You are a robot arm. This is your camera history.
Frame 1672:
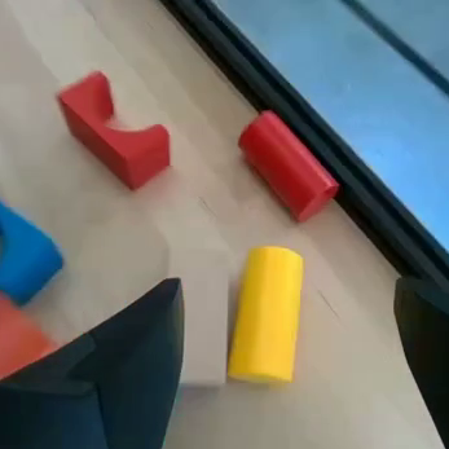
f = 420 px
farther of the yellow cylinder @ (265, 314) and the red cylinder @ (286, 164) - The red cylinder.
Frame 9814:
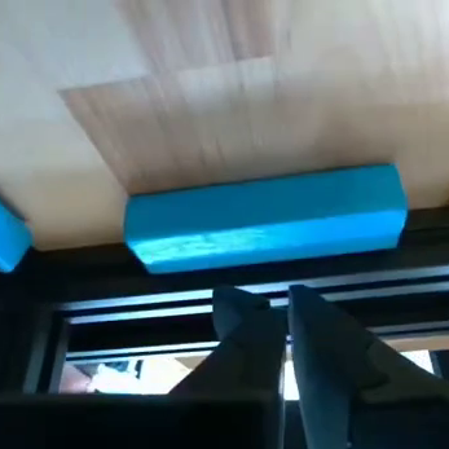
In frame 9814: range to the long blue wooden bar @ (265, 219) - 11.2 centimeters.
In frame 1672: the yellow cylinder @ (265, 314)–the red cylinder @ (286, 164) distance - 8.8 centimeters.
